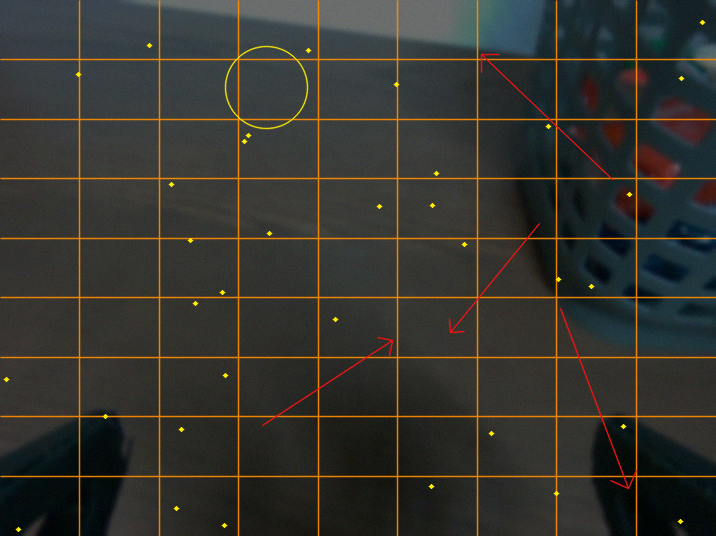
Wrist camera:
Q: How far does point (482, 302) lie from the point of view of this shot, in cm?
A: 30.0 centimeters, roughly.
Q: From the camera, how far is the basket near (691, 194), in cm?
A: The depth is 19.4 centimeters.
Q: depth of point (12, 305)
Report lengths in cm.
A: 26.9 centimeters from the camera.
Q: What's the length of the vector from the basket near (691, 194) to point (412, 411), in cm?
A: That's roughly 15.8 centimeters.
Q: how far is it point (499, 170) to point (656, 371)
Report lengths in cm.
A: roughly 19.4 centimeters
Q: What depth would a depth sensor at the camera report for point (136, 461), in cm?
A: Roughly 21.9 centimeters.
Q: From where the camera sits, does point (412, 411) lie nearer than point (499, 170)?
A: Yes.
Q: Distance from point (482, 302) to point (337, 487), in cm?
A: My estimate is 14.2 centimeters.
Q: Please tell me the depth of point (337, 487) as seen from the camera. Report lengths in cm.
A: Depth: 21.9 centimeters.
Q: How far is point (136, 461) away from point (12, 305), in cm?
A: Somewhere around 12.4 centimeters.
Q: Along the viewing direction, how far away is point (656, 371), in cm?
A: Roughly 27.6 centimeters from the viewpoint.
